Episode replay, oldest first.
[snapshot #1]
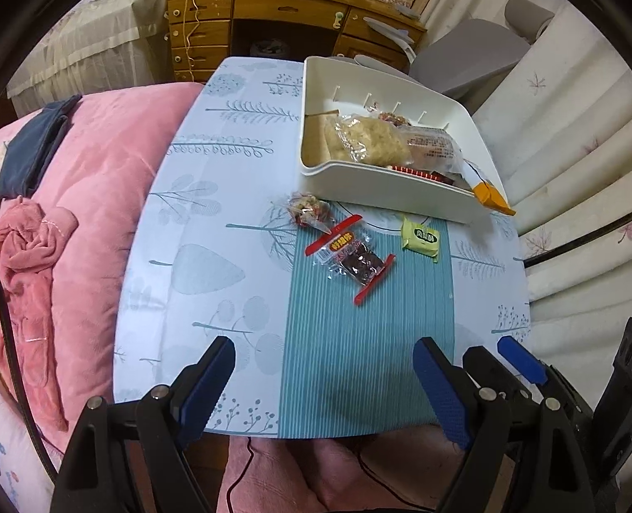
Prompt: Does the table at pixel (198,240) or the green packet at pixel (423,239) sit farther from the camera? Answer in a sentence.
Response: Out of the table at pixel (198,240) and the green packet at pixel (423,239), the one further from the camera is the green packet.

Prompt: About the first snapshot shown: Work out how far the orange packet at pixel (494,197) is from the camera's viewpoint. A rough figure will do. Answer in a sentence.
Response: Seen from the camera, the orange packet at pixel (494,197) lies at a depth of 26 cm.

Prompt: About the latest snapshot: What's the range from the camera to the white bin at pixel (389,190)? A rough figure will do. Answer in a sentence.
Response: The white bin at pixel (389,190) has a depth from the camera of 30 cm.

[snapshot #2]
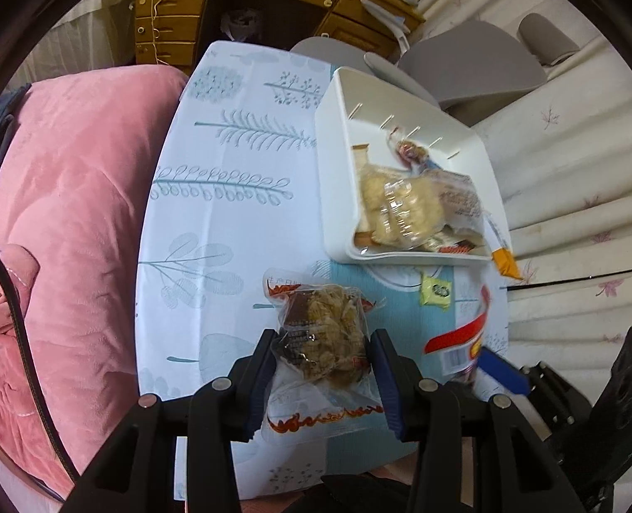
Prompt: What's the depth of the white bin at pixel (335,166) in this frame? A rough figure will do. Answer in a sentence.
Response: The range from the camera to the white bin at pixel (335,166) is 26 cm.

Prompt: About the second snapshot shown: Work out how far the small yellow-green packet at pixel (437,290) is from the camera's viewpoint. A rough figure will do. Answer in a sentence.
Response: The picture puts the small yellow-green packet at pixel (437,290) at a depth of 34 cm.

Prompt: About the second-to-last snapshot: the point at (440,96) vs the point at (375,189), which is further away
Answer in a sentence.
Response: Looking at the point at (440,96) and the point at (375,189), the one further back is the point at (440,96).

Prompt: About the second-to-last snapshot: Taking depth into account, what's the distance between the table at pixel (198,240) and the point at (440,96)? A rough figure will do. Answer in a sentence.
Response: A string stretched from the table at pixel (198,240) to the point at (440,96) would measure 48 cm.

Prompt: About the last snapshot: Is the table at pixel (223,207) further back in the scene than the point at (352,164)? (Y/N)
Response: Y

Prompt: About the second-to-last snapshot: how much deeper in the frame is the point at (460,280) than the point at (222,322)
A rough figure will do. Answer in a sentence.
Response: Relative to the point at (222,322), the point at (460,280) is further back by 9 cm.

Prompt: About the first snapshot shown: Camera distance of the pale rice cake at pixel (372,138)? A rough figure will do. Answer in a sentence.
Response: The pale rice cake at pixel (372,138) has a depth from the camera of 27 cm.

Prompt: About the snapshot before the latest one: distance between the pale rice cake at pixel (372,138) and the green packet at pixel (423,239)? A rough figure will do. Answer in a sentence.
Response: Measured point to point, the pale rice cake at pixel (372,138) and the green packet at pixel (423,239) are 15 cm apart.

